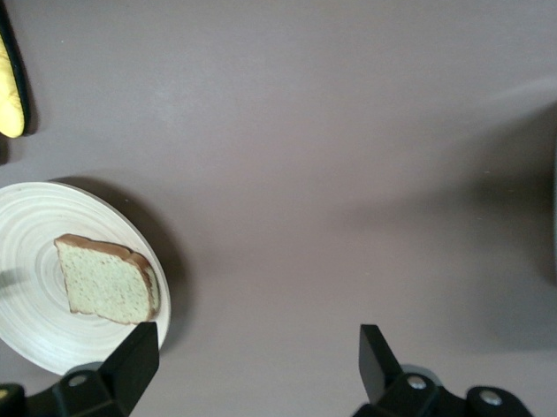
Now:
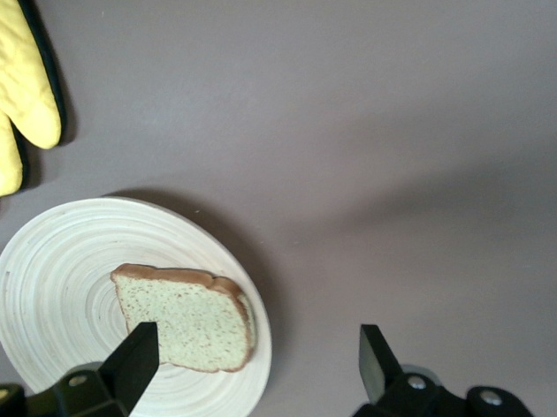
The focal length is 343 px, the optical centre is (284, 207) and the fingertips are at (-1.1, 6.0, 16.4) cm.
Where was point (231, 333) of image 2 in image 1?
[138, 296]
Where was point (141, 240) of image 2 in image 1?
[79, 217]
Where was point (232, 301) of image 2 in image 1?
[139, 271]
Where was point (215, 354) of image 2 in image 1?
[127, 310]
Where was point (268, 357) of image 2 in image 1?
[167, 317]
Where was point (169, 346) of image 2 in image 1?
[95, 301]
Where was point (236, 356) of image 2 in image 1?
[142, 313]
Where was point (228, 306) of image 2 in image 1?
[136, 274]
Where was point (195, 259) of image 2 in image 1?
[119, 236]
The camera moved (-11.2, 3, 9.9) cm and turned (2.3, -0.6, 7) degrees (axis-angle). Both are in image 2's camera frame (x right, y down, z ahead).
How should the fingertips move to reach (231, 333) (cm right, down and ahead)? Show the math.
Match in image 1: (138, 296)
Lens distortion: small
Without the rotation = (138, 296) rotated by (-2.3, 0.6, -7) degrees = (153, 328)
Disparity in x = 153 − 231 = -78 px
Pixels from centre = 153 − 284 = -131 px
Depth = (focal length × move right − pixels from centre × move ahead) ÷ disparity = (343 × (-11.2) − (-131) × 9.9) ÷ (-78) = (-3841.6 − (-1296.9)) ÷ (-78) = -2544.7 ÷ (-78) = 32.6 cm
Right of the camera = (x − centre x) × depth ÷ focal length = (231 − 284) × 32.6 ÷ 343 = -5.0 cm
Down from the camera = (y − centre y) × depth ÷ focal length = (333 − 207) × 32.6 ÷ 343 = 12.0 cm
From the fingertips = (right, down, depth) − fingertips = (-5.0, 12.0, 32.6) − (-1.1, 6.0, 16.4) = (-3.9, 6.0, 16.2) cm
Is that point where the fingertips would close? no
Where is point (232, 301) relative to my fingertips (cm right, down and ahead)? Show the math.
Match in image 1: (139, 271)
Lens distortion: small
Without the rotation = (139, 271) rotated by (-2.3, 0.6, -7) degrees = (152, 302)
Disparity in x = 152 − 232 = -80 px
Pixels from centre = 152 − 284 = -132 px
Depth = (focal length × move right − pixels from centre × move ahead) ÷ disparity = (343 × (-11.2) − (-132) × 9.9) ÷ (-80) = (-3841.6 − (-1306.8)) ÷ (-80) = -2534.8 ÷ (-80) = 31.7 cm
Right of the camera = (x − centre x) × depth ÷ focal length = (232 − 284) × 31.7 ÷ 343 = -4.8 cm
Down from the camera = (y − centre y) × depth ÷ focal length = (301 − 207) × 31.7 ÷ 343 = 8.7 cm
From the fingertips = (right, down, depth) − fingertips = (-4.8, 8.7, 31.7) − (-1.1, 6.0, 16.4) = (-3.7, 2.7, 15.3) cm
Is that point where the fingertips would close? no
